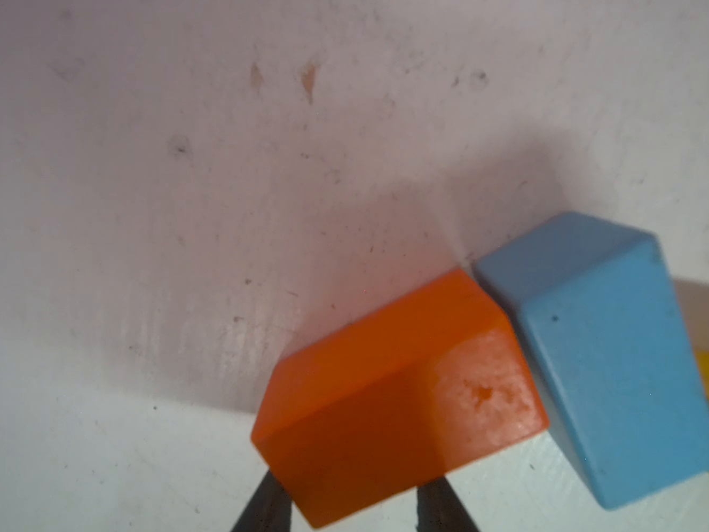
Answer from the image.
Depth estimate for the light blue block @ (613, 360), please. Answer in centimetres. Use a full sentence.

From the viewpoint of this photo, the light blue block @ (613, 360) is 7.3 centimetres away.

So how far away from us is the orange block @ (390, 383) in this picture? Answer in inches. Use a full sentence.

In this image, the depth of the orange block @ (390, 383) is roughly 2.9 inches.

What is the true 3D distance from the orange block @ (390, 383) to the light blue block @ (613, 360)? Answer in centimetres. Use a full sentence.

The actual distance between the orange block @ (390, 383) and the light blue block @ (613, 360) is close to 4.6 centimetres.

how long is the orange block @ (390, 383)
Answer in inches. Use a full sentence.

The longest measurement of the orange block @ (390, 383) is around 2.3 inches.

